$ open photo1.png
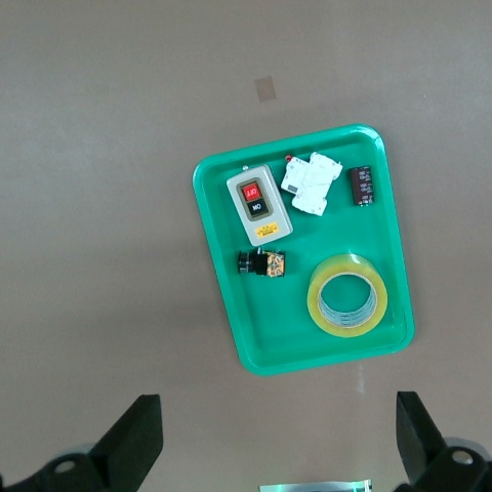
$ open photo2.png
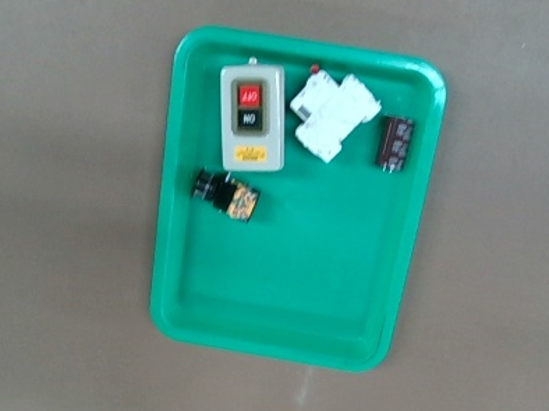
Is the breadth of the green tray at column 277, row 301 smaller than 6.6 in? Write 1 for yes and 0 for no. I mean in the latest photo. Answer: 0
